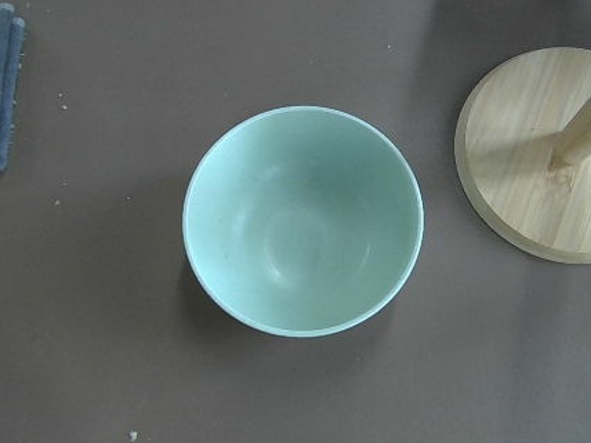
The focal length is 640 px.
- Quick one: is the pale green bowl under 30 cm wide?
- yes
